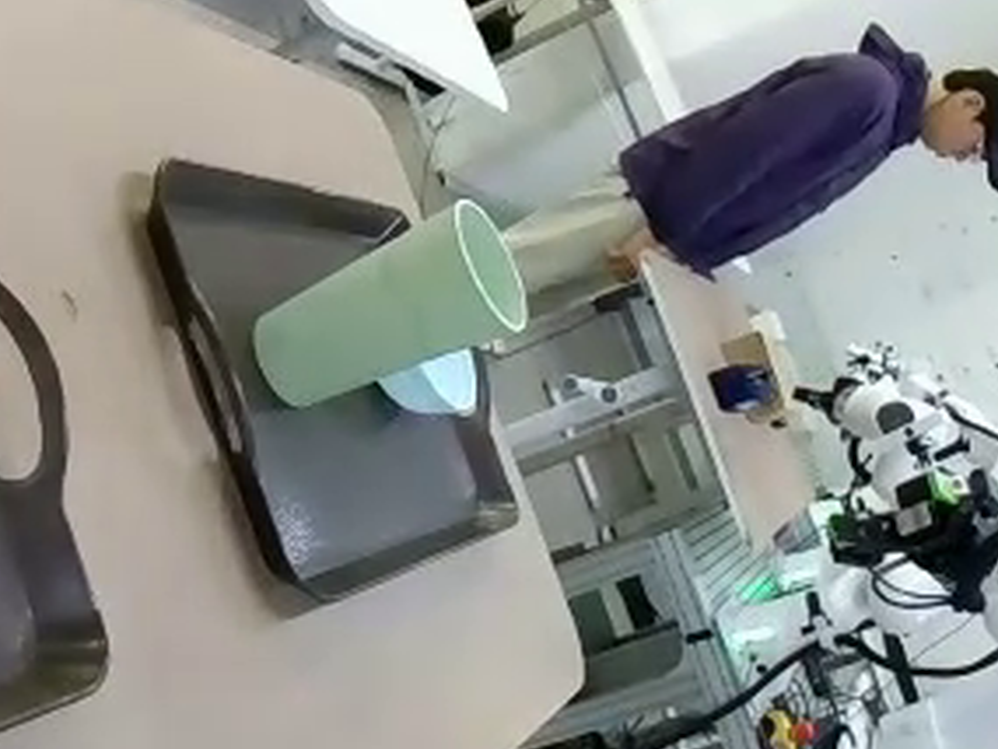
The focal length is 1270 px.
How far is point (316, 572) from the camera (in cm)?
77.8
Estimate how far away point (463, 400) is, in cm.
94.2
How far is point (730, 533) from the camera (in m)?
2.568
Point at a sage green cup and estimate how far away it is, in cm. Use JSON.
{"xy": [435, 288], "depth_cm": 73.4}
